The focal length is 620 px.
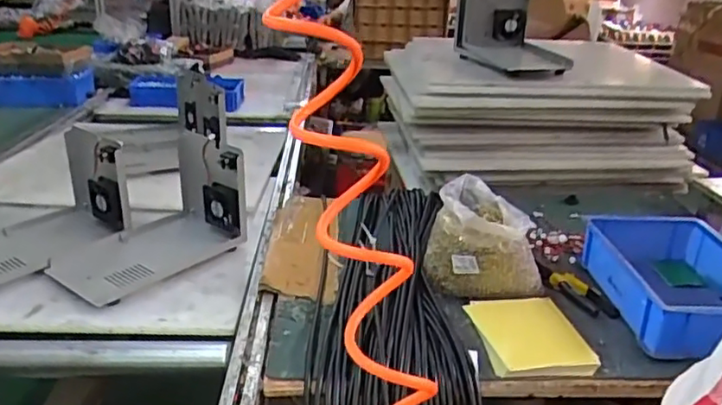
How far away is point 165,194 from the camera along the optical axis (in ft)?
4.059

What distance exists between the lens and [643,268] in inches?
43.12

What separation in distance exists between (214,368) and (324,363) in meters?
0.152

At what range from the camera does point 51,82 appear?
1.755m

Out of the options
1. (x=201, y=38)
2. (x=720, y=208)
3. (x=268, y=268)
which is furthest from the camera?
(x=201, y=38)

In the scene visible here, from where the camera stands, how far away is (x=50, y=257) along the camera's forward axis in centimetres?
96.4

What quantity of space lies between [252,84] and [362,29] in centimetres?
73.3

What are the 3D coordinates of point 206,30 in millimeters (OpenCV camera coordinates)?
(-663, -737, 2664)

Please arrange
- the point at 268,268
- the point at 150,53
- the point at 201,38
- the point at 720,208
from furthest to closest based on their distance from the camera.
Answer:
the point at 201,38
the point at 150,53
the point at 720,208
the point at 268,268

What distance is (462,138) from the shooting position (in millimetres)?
1332

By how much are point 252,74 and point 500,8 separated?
1.071m

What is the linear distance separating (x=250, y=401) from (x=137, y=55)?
68.69 inches

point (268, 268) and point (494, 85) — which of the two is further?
point (494, 85)

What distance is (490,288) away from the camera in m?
0.929

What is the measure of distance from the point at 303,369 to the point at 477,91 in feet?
2.506

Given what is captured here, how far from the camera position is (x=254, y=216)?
1.197m

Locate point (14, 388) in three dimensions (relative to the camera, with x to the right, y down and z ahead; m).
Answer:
(-0.460, 0.247, 0.825)

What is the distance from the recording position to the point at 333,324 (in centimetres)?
89.3

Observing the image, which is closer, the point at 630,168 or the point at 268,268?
the point at 268,268

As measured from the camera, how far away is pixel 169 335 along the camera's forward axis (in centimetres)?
84.9

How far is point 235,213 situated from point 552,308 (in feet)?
1.748

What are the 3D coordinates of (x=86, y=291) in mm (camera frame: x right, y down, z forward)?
(-397, 129, 901)

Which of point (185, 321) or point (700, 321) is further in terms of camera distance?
point (185, 321)
